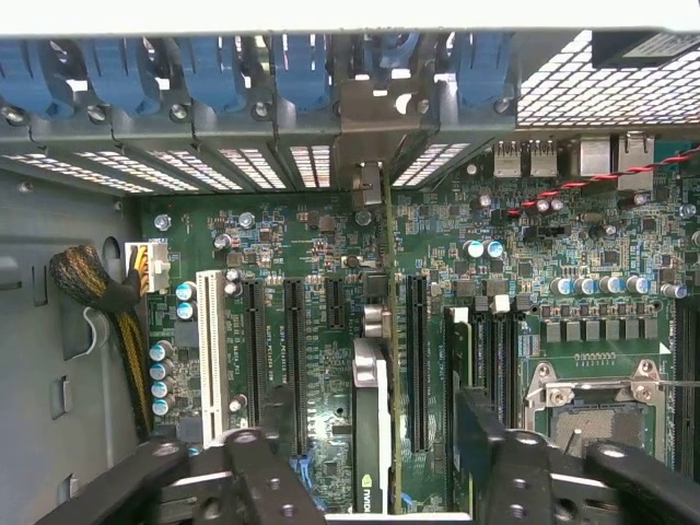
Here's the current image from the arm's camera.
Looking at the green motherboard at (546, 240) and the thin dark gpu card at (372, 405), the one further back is the green motherboard.
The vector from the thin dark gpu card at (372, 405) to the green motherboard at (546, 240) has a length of thirteen centimetres.
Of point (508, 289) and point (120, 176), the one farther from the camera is point (508, 289).
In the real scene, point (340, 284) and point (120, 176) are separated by eleven centimetres, point to point.
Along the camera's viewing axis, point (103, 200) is nineteen centimetres out.
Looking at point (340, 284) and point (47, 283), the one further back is point (340, 284).
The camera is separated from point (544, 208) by twenty-one centimetres.
